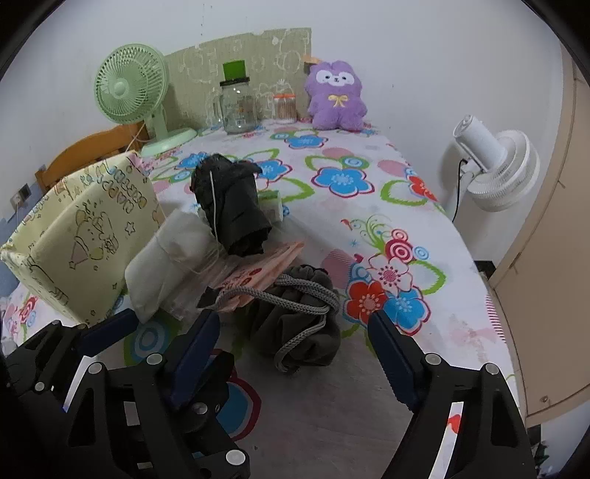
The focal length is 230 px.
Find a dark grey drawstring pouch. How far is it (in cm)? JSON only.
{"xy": [290, 320], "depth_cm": 11.3}
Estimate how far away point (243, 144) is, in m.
0.417
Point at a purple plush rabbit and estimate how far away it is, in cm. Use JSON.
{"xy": [335, 87], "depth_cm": 41.1}
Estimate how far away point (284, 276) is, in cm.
13.0
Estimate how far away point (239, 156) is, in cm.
36.9
